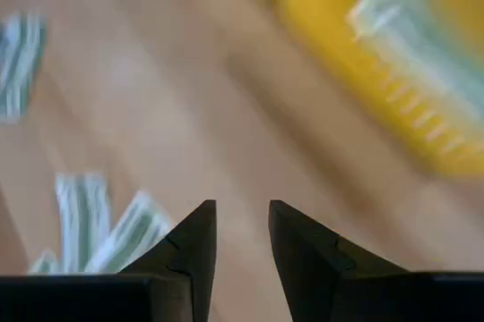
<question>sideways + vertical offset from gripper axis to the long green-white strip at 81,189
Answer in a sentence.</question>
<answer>To center the long green-white strip at 81,189 on the tool axis, the gripper moves 10.2 cm left and 2.9 cm down.</answer>
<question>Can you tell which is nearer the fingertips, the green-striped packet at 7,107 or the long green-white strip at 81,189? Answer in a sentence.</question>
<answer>Between the green-striped packet at 7,107 and the long green-white strip at 81,189, my fingertips are closest to the long green-white strip.</answer>
